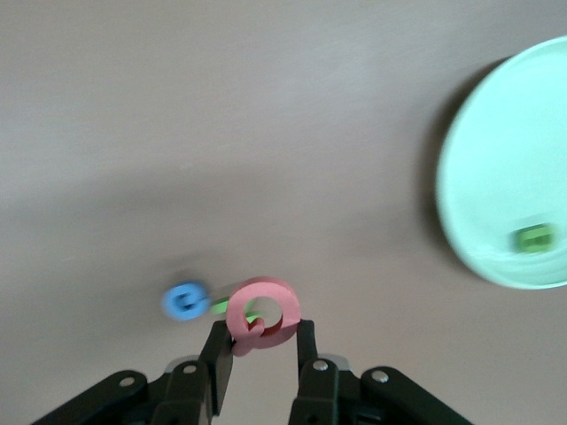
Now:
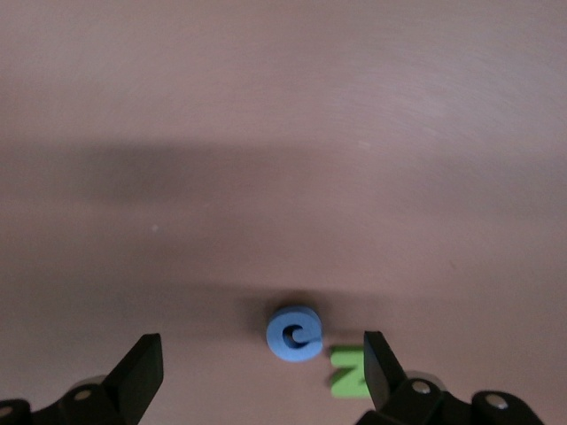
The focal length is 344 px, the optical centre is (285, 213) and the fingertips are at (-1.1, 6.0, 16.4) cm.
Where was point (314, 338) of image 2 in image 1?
[198, 298]
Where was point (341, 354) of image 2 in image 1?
[221, 303]
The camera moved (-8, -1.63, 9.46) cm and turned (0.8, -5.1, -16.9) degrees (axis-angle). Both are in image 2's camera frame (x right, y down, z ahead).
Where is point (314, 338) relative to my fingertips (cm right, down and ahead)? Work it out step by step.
Same point in image 1: (198, 298)
Lens distortion: small
With the camera's turn undone = (198, 298) rotated by (-0.8, 5.1, 16.9) degrees = (208, 277)
Disparity in x = 208 - 314 = -106 px
Pixels from centre = 208 - 285 = -77 px
Depth = (focal length × move right - pixels from centre × move ahead) / disparity = (344 × (-8) - (-77) × 9.46) / (-106) = (-2752 - (-728.42)) / (-106) = -2023.58 / (-106) = 19.1 cm
Right of the camera = (x - centre x) × depth / focal length = (314 - 285) × 19.1 / 344 = 1.6 cm
Down from the camera = (y - centre y) × depth / focal length = (338 - 213) × 19.1 / 344 = 6.9 cm
Offset = (right, down, depth) - fingertips = (1.6, 6.9, 19.1) - (-1.1, 6.0, 16.4) = (2.7, 0.9, 2.7) cm
Between the fingers? no
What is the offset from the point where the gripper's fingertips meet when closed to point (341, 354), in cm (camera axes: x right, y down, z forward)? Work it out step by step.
Same point in image 1: (221, 303)
Lens distortion: small
With the camera's turn undone = (221, 303) rotated by (-0.8, 5.1, 16.9) degrees = (228, 289)
Disparity in x = 228 - 341 = -113 px
Pixels from centre = 228 - 285 = -57 px
Depth = (focal length × move right - pixels from centre × move ahead) / disparity = (344 × (-8) - (-57) × 9.46) / (-113) = (-2752 - (-539.22)) / (-113) = -2212.78 / (-113) = 19.6 cm
Right of the camera = (x - centre x) × depth / focal length = (341 - 285) × 19.6 / 344 = 3.2 cm
Down from the camera = (y - centre y) × depth / focal length = (354 - 213) × 19.6 / 344 = 8.0 cm
Offset = (right, down, depth) - fingertips = (3.2, 8.0, 19.6) - (-1.1, 6.0, 16.4) = (4.3, 2.0, 3.2) cm
Between the fingers? no
